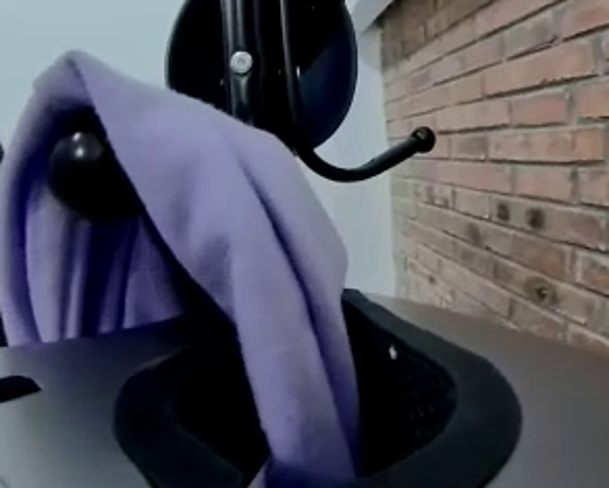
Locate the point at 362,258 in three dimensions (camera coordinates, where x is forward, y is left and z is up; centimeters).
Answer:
(104.6, -18.9, -5.1)

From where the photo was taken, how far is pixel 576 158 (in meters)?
0.33

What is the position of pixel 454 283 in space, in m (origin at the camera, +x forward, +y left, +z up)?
(0.707, -0.340, -0.104)

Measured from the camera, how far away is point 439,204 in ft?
2.33

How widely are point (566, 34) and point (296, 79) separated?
0.42m

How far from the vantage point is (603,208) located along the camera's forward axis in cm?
31.1

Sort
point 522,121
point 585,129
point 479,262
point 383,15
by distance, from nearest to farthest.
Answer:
point 585,129 → point 522,121 → point 479,262 → point 383,15

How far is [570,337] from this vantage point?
40.2cm

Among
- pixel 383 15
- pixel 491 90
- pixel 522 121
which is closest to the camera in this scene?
pixel 522 121

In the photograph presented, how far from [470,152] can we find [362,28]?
554 millimetres

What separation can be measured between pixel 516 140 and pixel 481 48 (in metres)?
0.19

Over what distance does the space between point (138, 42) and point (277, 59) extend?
1082 millimetres

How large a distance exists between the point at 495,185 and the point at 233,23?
53.5cm

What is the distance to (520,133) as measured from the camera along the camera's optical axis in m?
0.42

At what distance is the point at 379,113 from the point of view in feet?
3.00

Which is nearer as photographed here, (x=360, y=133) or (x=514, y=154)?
(x=514, y=154)

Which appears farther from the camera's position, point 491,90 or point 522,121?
point 491,90

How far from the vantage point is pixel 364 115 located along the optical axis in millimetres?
914

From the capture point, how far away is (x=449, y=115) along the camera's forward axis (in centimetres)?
59.2

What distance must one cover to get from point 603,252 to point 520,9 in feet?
1.26

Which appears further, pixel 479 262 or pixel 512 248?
pixel 479 262

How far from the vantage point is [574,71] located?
0.949 ft

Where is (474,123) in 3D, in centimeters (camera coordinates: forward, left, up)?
(52.4, -33.2, 21.6)
